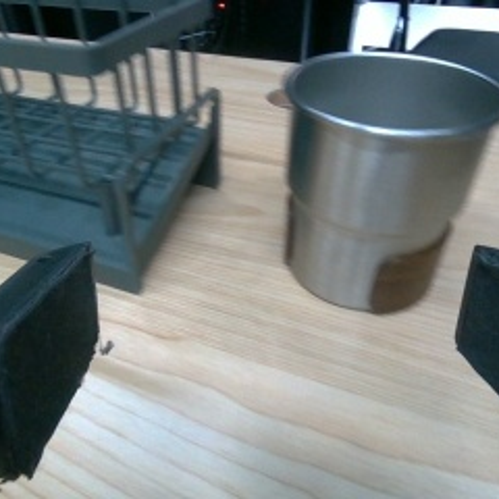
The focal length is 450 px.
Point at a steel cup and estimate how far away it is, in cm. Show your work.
Location: (389, 177)
Endpoints: (287, 181), (473, 181)
Size in pixels = 473 - 287 = 186 px
Physical size ≈ 6.4 cm
Depth = focal length * physical size / size in pixels = 450 * 6.4 / 186 = 15.5 cm
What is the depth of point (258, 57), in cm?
195.3
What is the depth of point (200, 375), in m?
0.168
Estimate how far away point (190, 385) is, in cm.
16.4
